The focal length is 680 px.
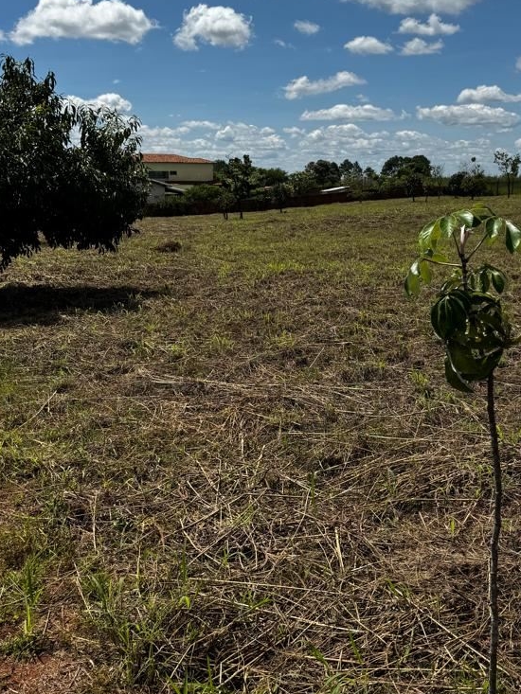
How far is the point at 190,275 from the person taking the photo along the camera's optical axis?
14330 millimetres

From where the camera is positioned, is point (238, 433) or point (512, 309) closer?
point (238, 433)

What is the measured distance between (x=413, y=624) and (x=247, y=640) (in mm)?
734

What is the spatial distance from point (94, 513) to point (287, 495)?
1.17m

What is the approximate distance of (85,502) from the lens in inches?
171

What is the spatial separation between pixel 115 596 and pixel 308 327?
19.0 feet

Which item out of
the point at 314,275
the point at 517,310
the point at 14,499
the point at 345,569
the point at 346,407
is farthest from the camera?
the point at 314,275

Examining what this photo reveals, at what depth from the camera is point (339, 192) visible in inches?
1942

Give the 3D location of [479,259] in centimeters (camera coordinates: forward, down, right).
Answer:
(1511, -197, 495)

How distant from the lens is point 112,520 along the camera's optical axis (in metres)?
4.10

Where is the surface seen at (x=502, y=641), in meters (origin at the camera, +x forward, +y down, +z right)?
(2.85, 1.26, 1.03)

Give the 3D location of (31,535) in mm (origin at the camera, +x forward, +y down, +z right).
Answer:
(3990, 1073, -1294)

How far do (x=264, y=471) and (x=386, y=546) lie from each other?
1164mm

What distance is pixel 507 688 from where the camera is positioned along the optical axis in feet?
8.48

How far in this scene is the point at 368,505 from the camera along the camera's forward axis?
4.07 meters

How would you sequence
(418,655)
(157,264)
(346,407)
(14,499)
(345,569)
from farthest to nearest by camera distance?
(157,264), (346,407), (14,499), (345,569), (418,655)

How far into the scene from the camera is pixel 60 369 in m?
7.36

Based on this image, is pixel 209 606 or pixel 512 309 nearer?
pixel 209 606

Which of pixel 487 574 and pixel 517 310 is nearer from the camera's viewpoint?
pixel 487 574

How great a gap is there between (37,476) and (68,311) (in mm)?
6166

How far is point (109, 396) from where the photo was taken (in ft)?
20.9

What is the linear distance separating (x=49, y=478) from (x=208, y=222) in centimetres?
3066

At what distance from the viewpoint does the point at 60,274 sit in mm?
14917
